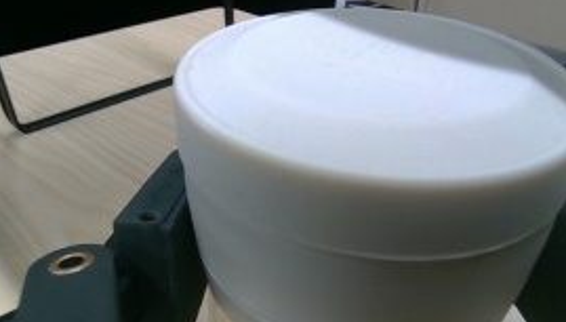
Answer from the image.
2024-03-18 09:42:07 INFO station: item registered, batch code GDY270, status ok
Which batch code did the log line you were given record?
GDY270

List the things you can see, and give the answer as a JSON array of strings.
["round white container", "dark gripper parts", "light wood surface", "black metal frame"]

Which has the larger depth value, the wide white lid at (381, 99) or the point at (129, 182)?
point at (129, 182)

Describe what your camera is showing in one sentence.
A round white container with a wide flat top fills much of the view, next to dark gripper parts, with a light wood surface and a black metal frame behind it.

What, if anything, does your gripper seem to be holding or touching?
a round white container

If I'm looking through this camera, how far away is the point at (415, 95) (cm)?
6.5

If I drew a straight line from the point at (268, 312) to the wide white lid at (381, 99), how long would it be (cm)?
3.6

